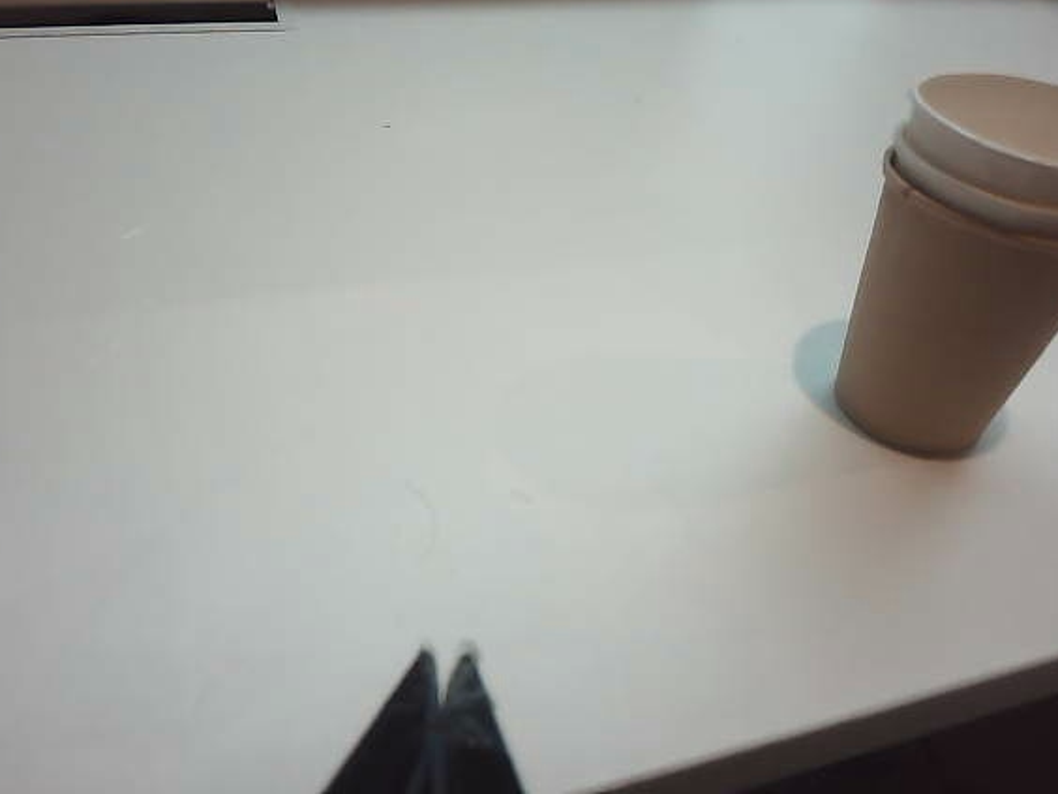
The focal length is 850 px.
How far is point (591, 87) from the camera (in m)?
0.559
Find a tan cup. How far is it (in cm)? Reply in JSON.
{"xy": [974, 273], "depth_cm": 25.4}
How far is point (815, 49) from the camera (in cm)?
65.3
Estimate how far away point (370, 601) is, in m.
0.240
